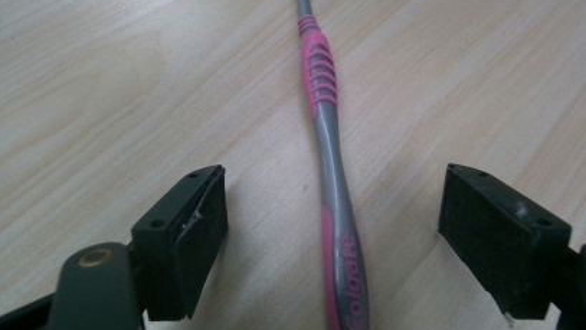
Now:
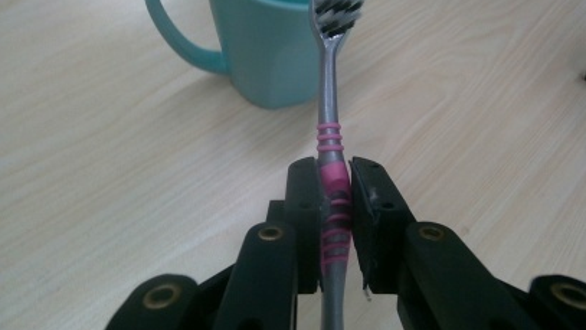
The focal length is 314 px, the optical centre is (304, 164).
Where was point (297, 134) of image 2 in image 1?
out of view
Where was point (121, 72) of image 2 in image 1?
out of view
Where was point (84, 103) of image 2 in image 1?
out of view
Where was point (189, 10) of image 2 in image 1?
out of view
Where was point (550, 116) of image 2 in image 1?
out of view
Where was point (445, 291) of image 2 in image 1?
on the gripper
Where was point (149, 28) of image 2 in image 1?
out of view
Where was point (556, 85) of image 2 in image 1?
out of view
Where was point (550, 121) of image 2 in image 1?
out of view
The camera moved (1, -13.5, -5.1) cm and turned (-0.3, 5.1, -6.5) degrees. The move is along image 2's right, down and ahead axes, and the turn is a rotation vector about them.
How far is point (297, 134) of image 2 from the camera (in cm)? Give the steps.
Match in image 1: out of view, so can't triangulate
Depth ≈ 22.6 cm
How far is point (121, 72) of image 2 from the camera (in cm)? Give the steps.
Match in image 1: out of view, so can't triangulate
Depth ≈ 22.0 cm
